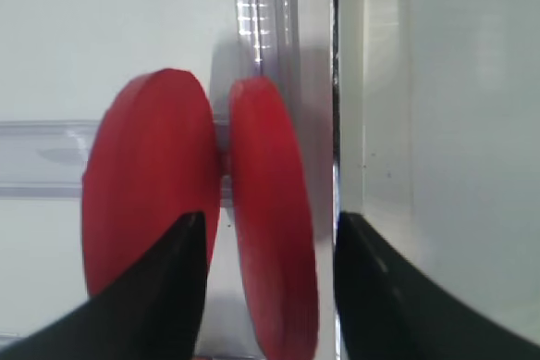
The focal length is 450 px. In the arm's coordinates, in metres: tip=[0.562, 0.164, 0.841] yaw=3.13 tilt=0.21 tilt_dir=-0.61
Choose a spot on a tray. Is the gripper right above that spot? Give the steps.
Tray: pixel (233, 283)
Where the gripper would land: (270, 230)
Gap right in the picture ~ -0.026 m
Gap up in the picture ~ -0.060 m
Picture right, in the arm's axes = (cos(yaw), sin(yaw)) = (cos(3.13), sin(3.13)) = (-1.000, 0.012)
Picture up, in the arm's axes = (-sin(yaw), cos(yaw)) = (-0.012, -1.000)
Move = gap right * picture right + gap up * picture up = -0.026 * (-1.000, 0.012) + (-0.060) * (-0.012, -1.000) = (0.027, 0.060) m
Goal = tip + move = (0.562, 0.164) + (0.027, 0.060) = (0.589, 0.224) m
Length of the move = sqrt(0.027**2 + 0.060**2) = 0.066 m
Lined up (within 0.02 m)? 0.066 >= 0.02, so no
